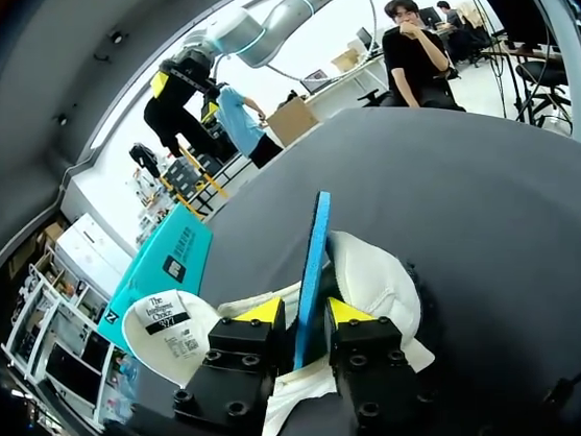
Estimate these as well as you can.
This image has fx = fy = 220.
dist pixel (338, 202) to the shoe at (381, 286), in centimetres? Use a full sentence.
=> The Euclidean distance from pixel (338, 202) to the shoe at (381, 286) measures 27.0 cm.
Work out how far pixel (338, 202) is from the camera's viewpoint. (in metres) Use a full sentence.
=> From where the picture was taken, pixel (338, 202) is about 0.358 m away.
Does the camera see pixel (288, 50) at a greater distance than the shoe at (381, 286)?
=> Yes
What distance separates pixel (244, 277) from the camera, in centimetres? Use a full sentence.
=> The estimated depth of pixel (244, 277) from the camera is 38.0 cm.
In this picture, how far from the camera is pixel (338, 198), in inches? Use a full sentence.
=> The camera sees pixel (338, 198) at a depth of 14.5 in.
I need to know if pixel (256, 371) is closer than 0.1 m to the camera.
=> Yes
